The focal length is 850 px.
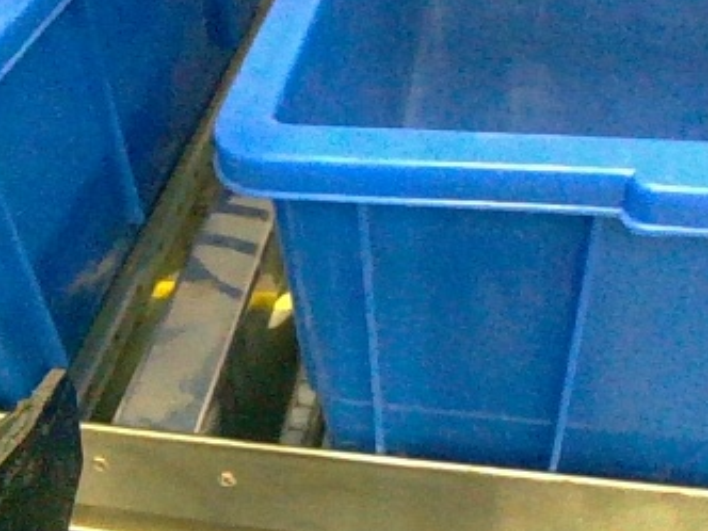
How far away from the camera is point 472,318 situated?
27.5 centimetres

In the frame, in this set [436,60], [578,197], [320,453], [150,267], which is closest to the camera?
[578,197]

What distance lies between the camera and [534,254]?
24.6 cm

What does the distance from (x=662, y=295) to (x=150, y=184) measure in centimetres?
30.9

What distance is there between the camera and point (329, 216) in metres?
0.250

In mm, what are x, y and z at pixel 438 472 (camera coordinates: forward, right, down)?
(305, 30, 73)

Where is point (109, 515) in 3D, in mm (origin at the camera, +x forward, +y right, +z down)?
(357, -101, 103)

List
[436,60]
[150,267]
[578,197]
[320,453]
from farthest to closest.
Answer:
[436,60]
[150,267]
[320,453]
[578,197]

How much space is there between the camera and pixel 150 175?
0.473m

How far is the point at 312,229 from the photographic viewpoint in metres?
0.256

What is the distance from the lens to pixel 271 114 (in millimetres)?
251

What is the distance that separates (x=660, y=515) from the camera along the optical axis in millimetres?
297

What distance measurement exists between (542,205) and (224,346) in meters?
0.194

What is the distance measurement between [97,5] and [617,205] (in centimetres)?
27.0

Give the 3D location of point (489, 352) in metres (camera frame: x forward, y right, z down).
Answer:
(0.287, 0.045, 0.029)

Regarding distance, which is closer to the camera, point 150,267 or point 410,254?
point 410,254

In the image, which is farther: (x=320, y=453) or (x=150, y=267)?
(x=150, y=267)

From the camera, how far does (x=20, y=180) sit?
1.089 ft

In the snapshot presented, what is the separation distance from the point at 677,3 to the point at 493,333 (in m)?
0.519

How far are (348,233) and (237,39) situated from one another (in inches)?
14.42

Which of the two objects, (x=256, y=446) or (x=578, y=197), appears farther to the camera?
(x=256, y=446)

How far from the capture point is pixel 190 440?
12.38 inches

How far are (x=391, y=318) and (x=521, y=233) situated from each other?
62mm
